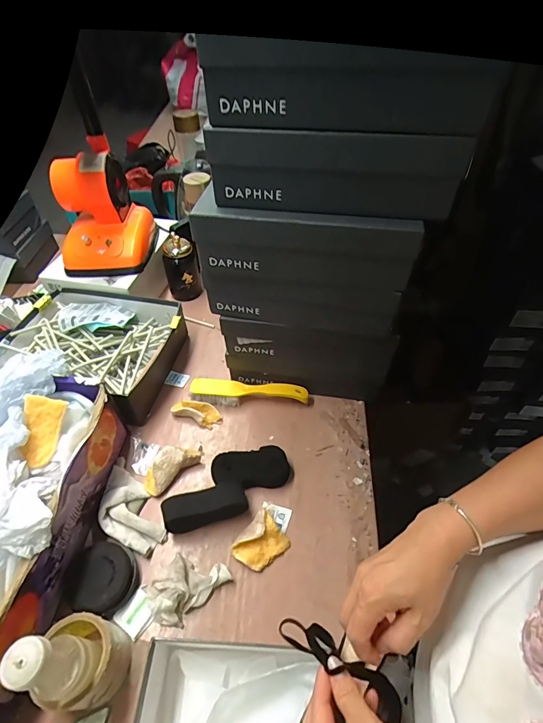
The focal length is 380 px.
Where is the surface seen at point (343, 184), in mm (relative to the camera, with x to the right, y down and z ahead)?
(88, -218, 471)

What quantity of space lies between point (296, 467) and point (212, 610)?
0.244 m

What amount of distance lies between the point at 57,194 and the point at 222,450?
0.637 meters

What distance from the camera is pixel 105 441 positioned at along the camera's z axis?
62.3 centimetres

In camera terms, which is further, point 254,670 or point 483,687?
point 254,670

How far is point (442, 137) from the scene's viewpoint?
0.399m

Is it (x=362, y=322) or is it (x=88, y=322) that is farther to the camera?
(x=88, y=322)

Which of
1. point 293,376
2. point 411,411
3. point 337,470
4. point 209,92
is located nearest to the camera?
point 209,92

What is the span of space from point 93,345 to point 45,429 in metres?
0.238

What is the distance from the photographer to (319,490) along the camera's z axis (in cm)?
64.0

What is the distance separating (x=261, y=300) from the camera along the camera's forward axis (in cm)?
58.9

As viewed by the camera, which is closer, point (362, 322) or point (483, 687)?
point (483, 687)

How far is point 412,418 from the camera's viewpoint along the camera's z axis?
4.002ft

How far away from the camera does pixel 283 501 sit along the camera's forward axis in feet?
2.065

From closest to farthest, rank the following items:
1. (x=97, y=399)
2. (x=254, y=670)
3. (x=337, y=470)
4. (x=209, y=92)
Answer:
(x=209, y=92) < (x=254, y=670) < (x=97, y=399) < (x=337, y=470)

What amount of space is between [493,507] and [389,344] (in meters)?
0.302

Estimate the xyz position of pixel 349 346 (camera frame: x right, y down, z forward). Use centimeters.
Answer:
(13.0, -2.5, 63.8)

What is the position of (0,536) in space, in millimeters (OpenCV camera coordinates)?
(-308, 199, 435)

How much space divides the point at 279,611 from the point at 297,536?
4.10 inches

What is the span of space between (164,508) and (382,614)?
0.350m

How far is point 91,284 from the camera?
2.765ft

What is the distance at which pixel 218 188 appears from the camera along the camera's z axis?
486 millimetres

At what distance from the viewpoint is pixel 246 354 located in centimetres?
70.4
